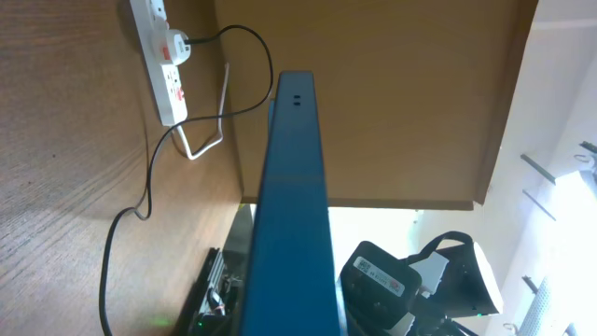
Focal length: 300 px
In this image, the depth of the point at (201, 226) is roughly 0.68 meters.
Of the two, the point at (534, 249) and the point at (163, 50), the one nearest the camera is the point at (163, 50).
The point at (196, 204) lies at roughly 0.65 meters from the camera.
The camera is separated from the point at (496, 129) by 0.86 meters.
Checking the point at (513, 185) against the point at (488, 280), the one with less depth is the point at (488, 280).
